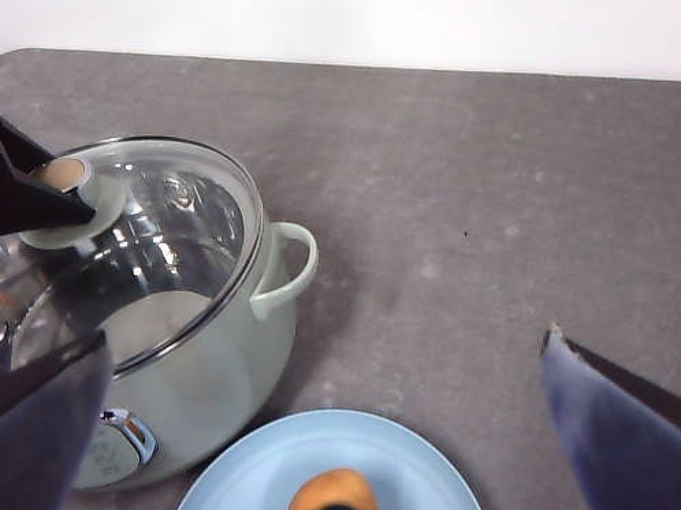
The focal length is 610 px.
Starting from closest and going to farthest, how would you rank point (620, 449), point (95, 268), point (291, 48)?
point (620, 449), point (95, 268), point (291, 48)

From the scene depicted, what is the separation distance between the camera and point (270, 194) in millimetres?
648

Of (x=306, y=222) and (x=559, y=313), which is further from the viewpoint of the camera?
(x=306, y=222)

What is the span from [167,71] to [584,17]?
54.9 cm

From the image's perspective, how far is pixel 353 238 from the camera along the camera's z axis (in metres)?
0.590

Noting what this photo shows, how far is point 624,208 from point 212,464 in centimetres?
56.9

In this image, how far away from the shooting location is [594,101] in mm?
692

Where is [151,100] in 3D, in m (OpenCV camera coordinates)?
(-0.253, -0.207, 0.813)

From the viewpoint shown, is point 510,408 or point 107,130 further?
point 107,130

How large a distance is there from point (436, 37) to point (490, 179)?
0.758ft

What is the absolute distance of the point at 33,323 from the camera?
0.492 meters

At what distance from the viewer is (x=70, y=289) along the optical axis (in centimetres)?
51.8

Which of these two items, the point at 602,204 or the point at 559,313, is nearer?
the point at 559,313

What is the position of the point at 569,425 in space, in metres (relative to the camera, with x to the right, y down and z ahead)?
(0.036, 0.027, 0.100)

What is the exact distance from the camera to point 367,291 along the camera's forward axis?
542mm

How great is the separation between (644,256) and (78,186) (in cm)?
44.9

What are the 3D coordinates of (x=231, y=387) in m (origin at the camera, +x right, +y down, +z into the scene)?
(-0.071, 0.086, 0.404)

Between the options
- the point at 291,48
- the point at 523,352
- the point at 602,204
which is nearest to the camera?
the point at 523,352

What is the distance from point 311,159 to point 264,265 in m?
0.305

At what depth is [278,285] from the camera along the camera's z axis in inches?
16.19

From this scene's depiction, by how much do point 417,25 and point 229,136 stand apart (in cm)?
26.7

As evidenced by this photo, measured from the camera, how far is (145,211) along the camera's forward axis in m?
0.503

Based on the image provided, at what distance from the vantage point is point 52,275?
50.3 cm
